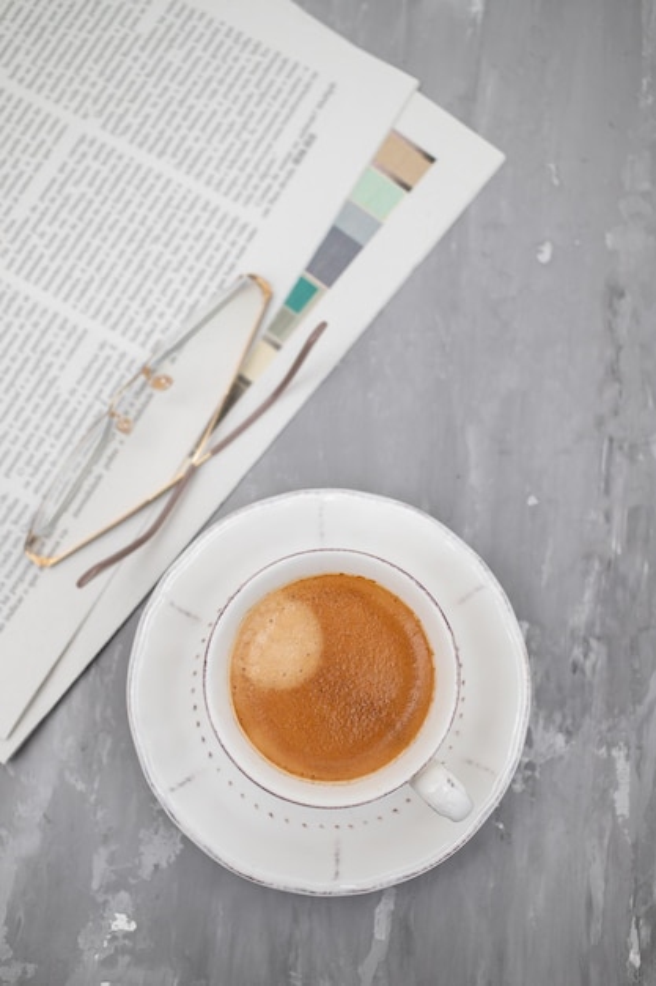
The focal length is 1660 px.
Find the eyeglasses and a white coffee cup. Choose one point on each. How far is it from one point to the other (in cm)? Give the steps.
Eyeglasses: pixel (156, 432), depth ≈ 64.7 cm
White coffee cup: pixel (395, 769), depth ≈ 57.6 cm
Difference across the image ≈ 15.0 cm
Depth difference = 64.7 - 57.6 = 7.1 cm
Total distance = √(difference across the image² + depth difference²) = √(15.0² + 7.1²) = 16.6 cm
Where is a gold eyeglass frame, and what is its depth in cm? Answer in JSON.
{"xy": [191, 457], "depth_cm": 64.4}
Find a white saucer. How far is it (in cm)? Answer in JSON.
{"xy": [269, 818], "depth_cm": 60.8}
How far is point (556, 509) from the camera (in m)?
0.644
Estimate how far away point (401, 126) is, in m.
0.652
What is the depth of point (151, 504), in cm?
64.1
